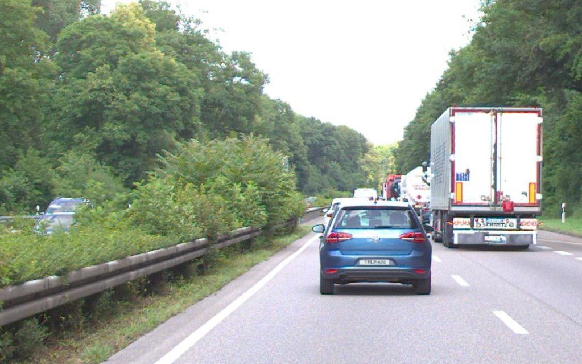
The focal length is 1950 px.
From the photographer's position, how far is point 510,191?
53.2m

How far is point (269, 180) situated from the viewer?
50.3 metres

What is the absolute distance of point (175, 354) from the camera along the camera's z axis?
18252 mm

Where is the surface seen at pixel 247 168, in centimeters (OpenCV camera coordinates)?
(-116, -35, 5193)

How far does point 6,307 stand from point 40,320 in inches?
64.1

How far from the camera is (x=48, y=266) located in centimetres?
1635

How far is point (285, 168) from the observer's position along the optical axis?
53.0 m

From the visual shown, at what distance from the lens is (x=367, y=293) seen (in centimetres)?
2978

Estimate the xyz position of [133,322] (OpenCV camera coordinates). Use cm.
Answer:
(-174, 154, 2170)

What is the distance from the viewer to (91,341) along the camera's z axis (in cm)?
1864

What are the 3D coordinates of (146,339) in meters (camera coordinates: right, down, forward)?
(-1.47, 1.60, 19.95)

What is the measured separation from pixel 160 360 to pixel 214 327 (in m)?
4.20

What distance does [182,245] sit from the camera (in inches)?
1107

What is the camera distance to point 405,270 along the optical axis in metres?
28.6

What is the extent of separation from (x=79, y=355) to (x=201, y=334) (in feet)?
10.7
